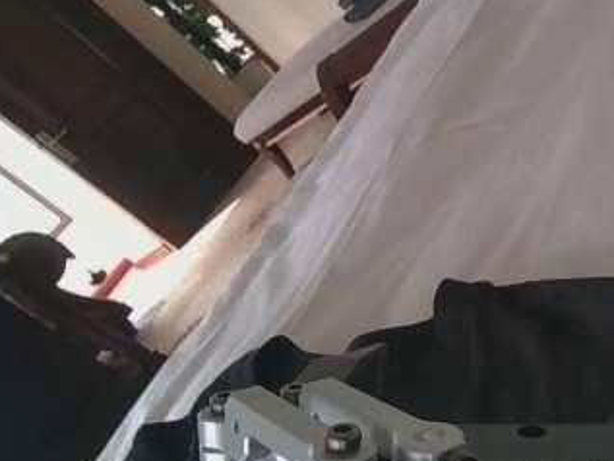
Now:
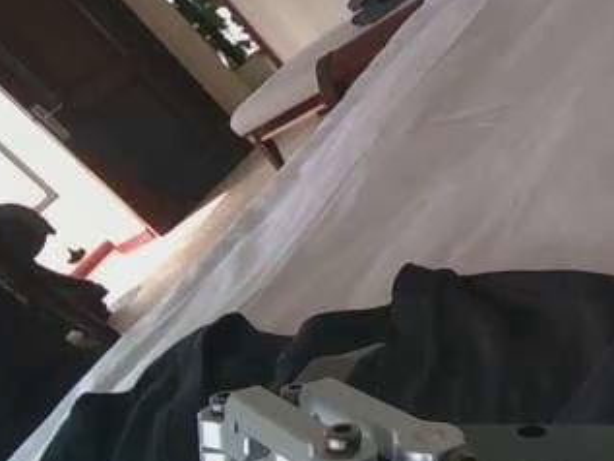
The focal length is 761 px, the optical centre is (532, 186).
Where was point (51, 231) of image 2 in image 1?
[70, 255]
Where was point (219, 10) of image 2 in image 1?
[210, 19]
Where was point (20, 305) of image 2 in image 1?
[49, 331]
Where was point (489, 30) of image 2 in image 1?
[490, 29]
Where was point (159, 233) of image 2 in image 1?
[176, 246]
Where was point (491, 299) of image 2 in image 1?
[529, 309]
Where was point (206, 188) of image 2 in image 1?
[216, 198]
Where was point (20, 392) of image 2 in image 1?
[59, 415]
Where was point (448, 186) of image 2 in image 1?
[471, 195]
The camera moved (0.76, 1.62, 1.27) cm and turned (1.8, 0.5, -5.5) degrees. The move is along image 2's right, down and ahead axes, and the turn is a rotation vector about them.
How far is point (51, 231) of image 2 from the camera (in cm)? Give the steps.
Match in image 1: (70, 255)
Lens distortion: too large to triangulate
Depth ≈ 359.3 cm
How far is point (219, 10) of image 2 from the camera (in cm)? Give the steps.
Match in image 1: (210, 19)
Lens distortion: small
Without the rotation = (210, 19) rotated by (-1.8, -0.5, 5.5) degrees = (221, 13)
Shift in y = 13 - 10 = 3 px, too small to triangulate
Depth ≈ 503.6 cm
